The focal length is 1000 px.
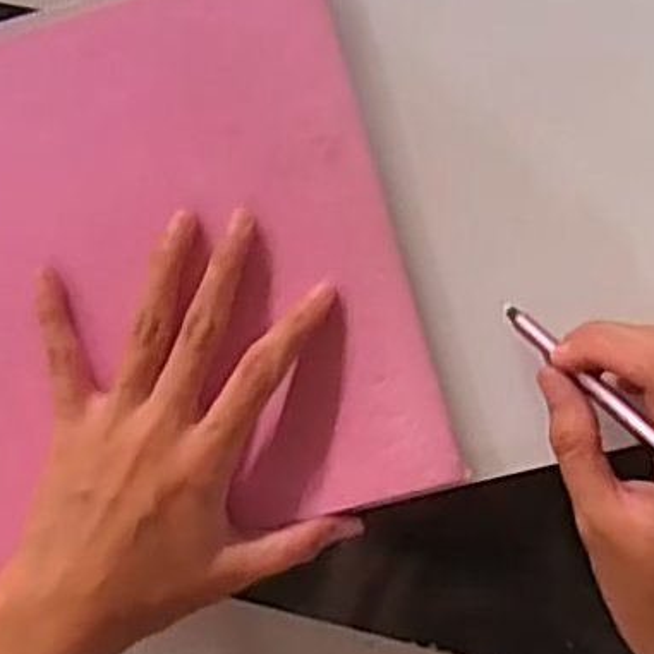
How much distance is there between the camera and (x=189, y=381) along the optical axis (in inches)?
14.65

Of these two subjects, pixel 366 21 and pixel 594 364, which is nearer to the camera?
pixel 594 364

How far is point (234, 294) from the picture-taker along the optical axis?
1.250 ft

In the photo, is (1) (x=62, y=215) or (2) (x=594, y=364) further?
(1) (x=62, y=215)

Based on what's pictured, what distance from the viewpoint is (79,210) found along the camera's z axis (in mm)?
392

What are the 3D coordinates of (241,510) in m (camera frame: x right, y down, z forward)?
(-0.033, 0.069, 0.384)

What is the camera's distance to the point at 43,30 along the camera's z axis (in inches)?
15.58

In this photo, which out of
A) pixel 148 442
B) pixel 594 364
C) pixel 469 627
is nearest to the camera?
pixel 594 364

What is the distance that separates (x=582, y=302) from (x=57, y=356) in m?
0.203

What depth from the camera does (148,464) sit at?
1.198 ft

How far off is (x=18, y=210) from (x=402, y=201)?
155 millimetres

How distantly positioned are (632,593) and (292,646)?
15.4cm

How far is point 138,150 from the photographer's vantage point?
0.388 m

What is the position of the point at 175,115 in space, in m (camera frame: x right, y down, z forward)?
(-0.060, -0.084, 0.386)

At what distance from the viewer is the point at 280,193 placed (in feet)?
1.264

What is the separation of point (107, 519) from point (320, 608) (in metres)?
0.387

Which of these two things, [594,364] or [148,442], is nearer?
[594,364]

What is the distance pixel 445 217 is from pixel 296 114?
7.1 centimetres

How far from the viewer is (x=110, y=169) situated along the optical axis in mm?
390

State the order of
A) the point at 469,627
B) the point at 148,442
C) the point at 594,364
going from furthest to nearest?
the point at 469,627 > the point at 148,442 > the point at 594,364

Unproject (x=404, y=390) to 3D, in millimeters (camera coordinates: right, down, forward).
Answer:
(29, 23, 381)

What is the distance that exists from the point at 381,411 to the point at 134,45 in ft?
0.568

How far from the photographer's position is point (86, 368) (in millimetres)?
387
